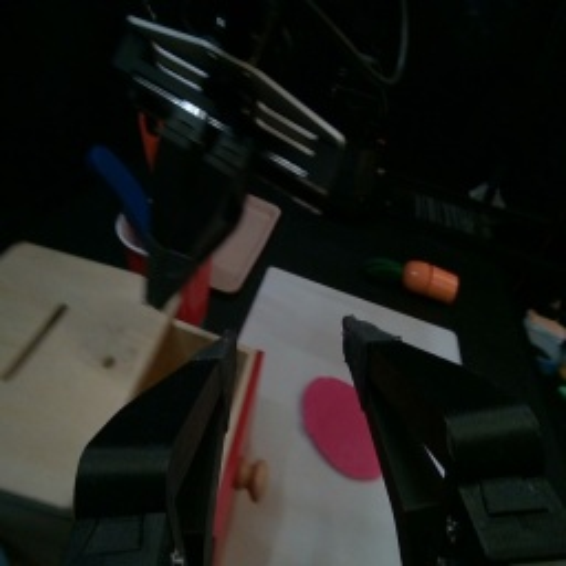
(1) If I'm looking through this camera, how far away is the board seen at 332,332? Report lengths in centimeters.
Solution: 43.6
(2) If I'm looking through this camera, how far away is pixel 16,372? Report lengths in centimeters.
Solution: 22.2
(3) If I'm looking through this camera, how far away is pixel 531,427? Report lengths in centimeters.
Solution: 7.3
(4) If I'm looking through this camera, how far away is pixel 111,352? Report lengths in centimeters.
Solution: 24.2
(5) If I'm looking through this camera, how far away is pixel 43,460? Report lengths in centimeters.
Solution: 19.1
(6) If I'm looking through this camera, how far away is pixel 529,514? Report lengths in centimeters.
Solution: 6.7
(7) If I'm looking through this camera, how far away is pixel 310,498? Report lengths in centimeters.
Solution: 29.7
